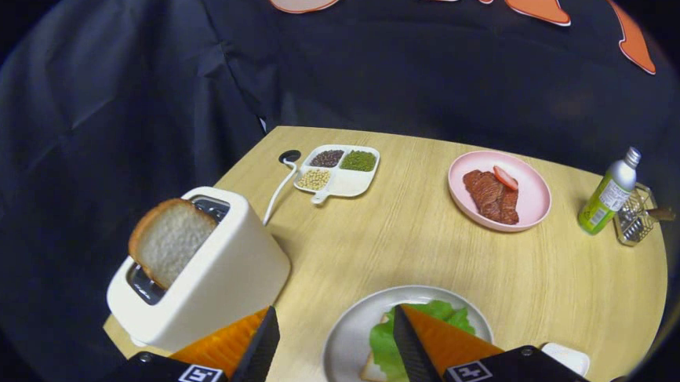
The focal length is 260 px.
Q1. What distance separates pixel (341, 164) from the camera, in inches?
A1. 20.4

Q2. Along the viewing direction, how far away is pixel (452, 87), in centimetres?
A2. 53.3

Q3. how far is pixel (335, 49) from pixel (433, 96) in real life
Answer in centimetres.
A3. 30.4

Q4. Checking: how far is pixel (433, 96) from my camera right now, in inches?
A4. 22.7

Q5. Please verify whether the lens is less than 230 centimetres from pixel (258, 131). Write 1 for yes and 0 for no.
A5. 1

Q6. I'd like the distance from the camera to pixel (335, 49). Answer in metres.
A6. 0.617

